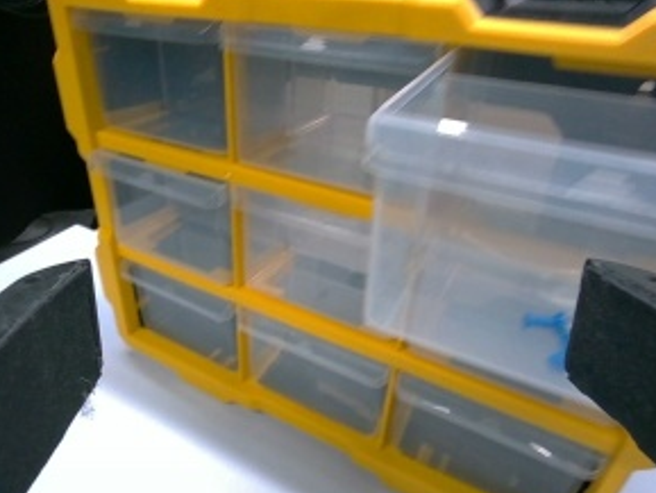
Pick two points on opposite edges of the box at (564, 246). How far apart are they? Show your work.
Physical span: about 10.1 cm
Opposite edges: (539, 388), (592, 93)
Span in pixels = sqrt((592 - 539)^2 + (388 - 93)^2) = 300 px
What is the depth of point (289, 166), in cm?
28.6
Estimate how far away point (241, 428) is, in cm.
39.4
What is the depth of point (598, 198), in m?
0.11
